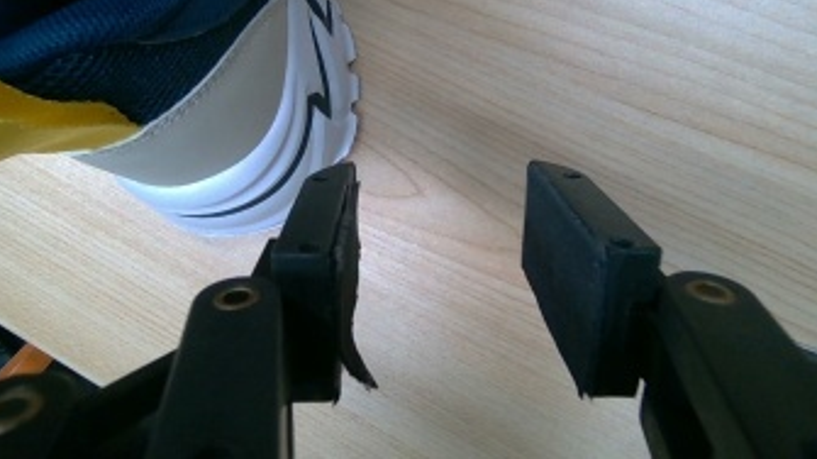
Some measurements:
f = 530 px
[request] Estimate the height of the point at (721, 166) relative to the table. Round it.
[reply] It's 0 cm up.
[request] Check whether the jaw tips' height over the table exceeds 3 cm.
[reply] Yes.
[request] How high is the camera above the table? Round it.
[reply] It's 18 cm up.
